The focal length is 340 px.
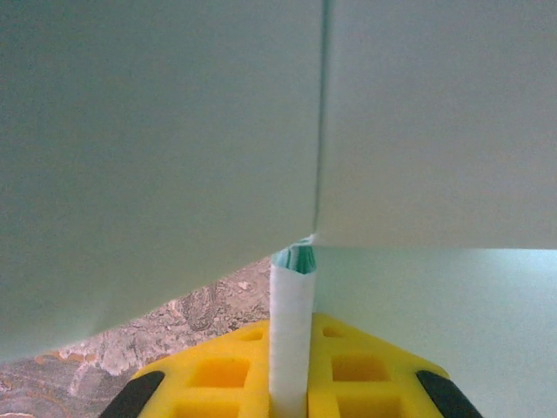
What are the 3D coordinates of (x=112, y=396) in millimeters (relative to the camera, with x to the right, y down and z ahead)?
(-52, 57, 104)

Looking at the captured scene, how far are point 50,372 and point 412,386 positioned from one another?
10.7cm

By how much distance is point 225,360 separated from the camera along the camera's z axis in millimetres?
69

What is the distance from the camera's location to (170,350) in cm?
10.1

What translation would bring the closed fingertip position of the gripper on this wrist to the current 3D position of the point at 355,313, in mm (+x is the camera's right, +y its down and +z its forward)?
(28, 7, 45)

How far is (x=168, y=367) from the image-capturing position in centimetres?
6.5

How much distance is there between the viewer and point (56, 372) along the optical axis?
10.4 centimetres

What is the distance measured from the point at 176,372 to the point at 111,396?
58 millimetres

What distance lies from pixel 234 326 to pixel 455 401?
61 millimetres

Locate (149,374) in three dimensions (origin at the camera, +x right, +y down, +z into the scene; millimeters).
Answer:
(-25, 30, 62)

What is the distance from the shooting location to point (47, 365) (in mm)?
104

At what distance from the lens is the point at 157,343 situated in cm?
10.1

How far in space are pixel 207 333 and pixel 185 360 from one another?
32 mm

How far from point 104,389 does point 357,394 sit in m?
0.09

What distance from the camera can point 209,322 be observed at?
9.9cm

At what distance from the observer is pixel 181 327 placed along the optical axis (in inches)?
3.93

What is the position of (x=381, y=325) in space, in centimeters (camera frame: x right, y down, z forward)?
(4.1, 4.7, 14.0)

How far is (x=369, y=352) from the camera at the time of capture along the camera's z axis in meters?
0.07
